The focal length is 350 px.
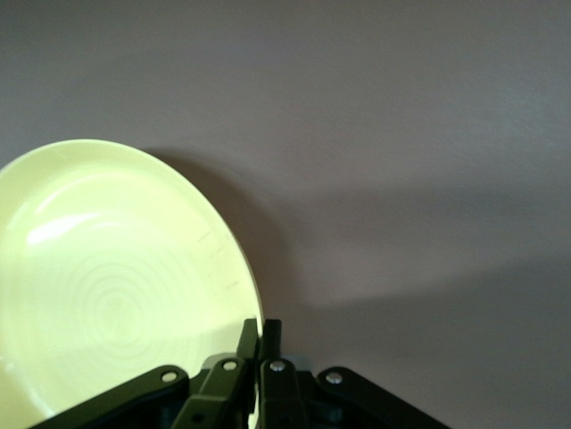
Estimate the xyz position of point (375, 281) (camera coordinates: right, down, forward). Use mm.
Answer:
(47, 35, 185)

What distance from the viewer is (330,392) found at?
0.103 meters

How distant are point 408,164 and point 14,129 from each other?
225 mm

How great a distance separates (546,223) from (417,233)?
0.214 feet

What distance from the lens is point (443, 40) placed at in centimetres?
17.7

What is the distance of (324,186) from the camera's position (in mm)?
185

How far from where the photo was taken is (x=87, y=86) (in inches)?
7.68

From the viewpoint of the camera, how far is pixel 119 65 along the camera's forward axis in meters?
0.193

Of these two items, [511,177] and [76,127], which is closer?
[511,177]

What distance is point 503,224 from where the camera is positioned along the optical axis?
0.583ft

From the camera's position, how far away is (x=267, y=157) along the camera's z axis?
188 mm

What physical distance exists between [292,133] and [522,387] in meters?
0.180

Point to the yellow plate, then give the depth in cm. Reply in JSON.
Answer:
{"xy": [107, 286], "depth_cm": 19.2}

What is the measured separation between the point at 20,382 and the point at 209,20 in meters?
0.234

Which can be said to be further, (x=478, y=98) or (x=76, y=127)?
(x=76, y=127)

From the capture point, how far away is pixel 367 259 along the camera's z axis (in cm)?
18.5

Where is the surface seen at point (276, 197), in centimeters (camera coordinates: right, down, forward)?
(-0.6, -1.0, 18.8)
